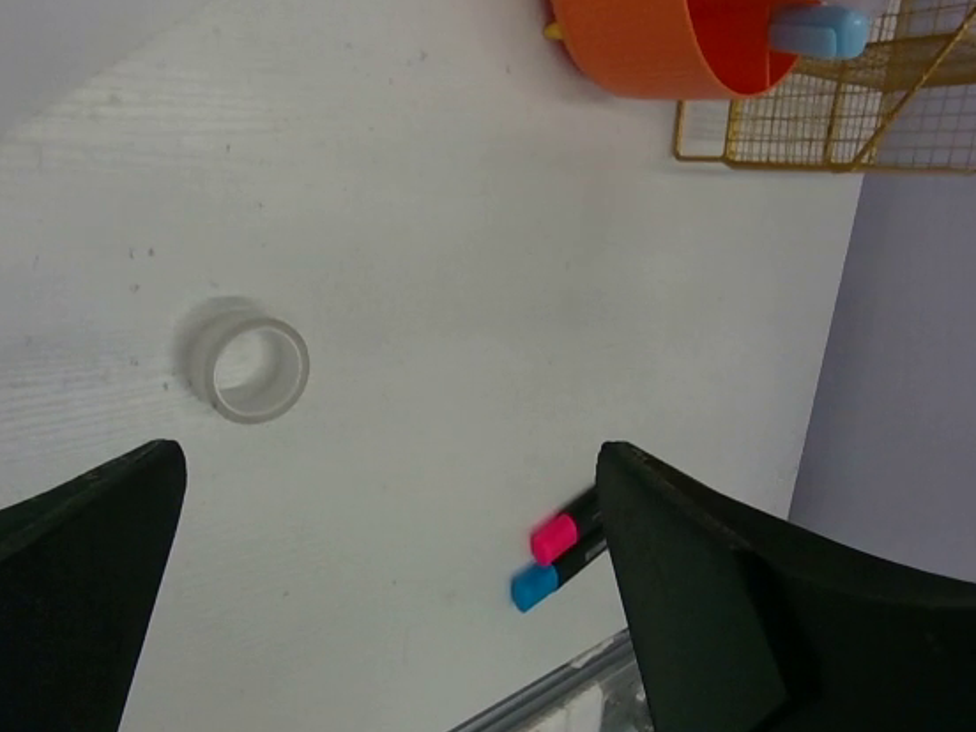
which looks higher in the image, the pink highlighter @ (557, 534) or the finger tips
In the image, the finger tips appear higher than the pink highlighter @ (557, 534).
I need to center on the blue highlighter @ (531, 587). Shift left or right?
I'd say right.
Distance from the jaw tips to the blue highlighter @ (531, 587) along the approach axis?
11.4 cm forward.
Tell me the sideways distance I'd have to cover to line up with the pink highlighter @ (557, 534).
That's 10.9 cm right.
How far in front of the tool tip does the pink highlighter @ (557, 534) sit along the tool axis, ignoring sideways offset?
The pink highlighter @ (557, 534) is 14.4 cm ahead.
